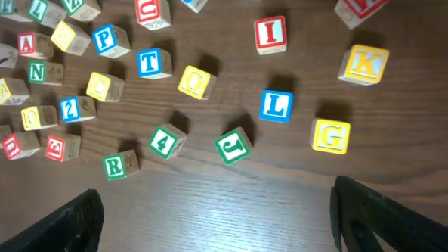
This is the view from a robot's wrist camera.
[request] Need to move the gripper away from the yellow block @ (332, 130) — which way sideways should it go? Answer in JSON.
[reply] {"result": "left"}
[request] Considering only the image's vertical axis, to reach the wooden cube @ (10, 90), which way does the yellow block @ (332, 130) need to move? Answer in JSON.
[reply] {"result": "up"}
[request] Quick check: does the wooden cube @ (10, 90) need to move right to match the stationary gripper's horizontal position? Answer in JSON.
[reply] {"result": true}
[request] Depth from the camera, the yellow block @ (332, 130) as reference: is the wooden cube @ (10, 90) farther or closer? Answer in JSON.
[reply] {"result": "farther"}
